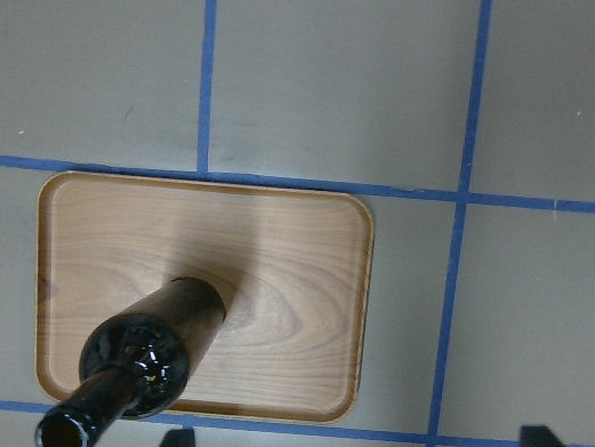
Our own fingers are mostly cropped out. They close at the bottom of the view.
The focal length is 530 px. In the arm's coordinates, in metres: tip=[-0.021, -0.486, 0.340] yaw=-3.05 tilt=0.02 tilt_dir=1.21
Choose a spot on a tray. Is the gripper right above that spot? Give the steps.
Tray: pixel (284, 254)
Going straight down, the gripper lands at: (329, 264)
Offset right in the image ≈ -0.042 m
Offset up in the image ≈ 0.011 m
Image right, in the arm's axes = (cos(yaw), sin(yaw)) = (cos(-3.05), sin(-3.05)) = (-0.996, -0.091)
Image up, in the arm's axes = (-sin(yaw), cos(yaw)) = (0.091, -0.996)
Move = offset right · image right + offset up · image up = -0.042 · (-0.996, -0.091) + 0.011 · (0.091, -0.996) = (0.043, -0.007) m
Target = tip + move = (-0.021, -0.486) + (0.043, -0.007) = (0.022, -0.493) m
Length of the move = √(0.043² + (-0.007)²) = 0.044 m
Lined up (within 0.02 m)? 0.044 ≥ 0.02, so no
